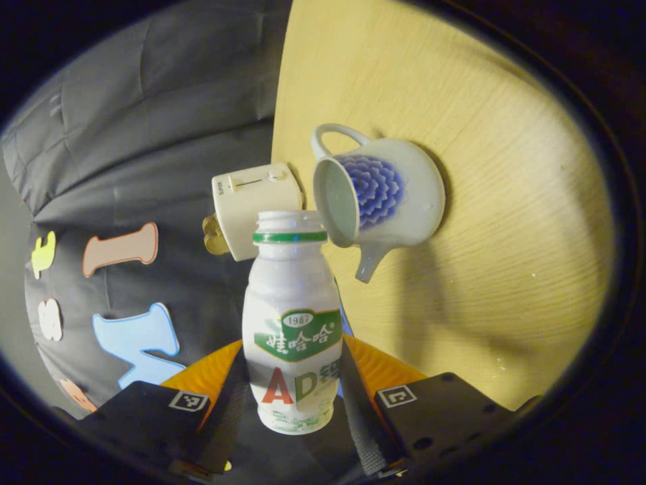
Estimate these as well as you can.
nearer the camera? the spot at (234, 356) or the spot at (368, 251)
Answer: the spot at (234, 356)
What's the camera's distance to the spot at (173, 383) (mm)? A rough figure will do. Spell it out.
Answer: sixty-three millimetres
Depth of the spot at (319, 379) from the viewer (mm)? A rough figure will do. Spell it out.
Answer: ninety-eight millimetres
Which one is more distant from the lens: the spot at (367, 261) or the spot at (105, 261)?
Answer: the spot at (105, 261)
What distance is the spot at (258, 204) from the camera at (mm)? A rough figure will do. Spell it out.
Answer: three hundred seventy-seven millimetres
